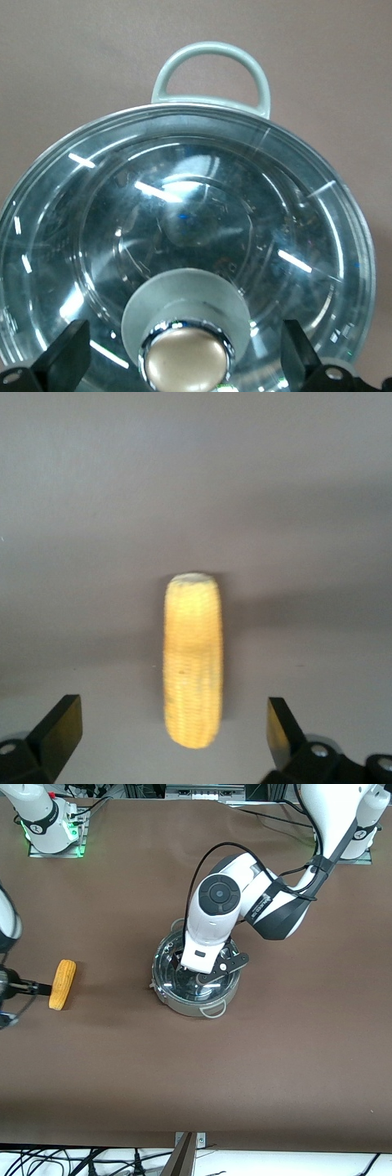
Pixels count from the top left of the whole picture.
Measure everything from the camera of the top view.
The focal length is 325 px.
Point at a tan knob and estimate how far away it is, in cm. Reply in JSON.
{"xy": [185, 357], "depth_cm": 14.6}
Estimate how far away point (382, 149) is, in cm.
32.6
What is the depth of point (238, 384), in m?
0.209
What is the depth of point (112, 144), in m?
0.182
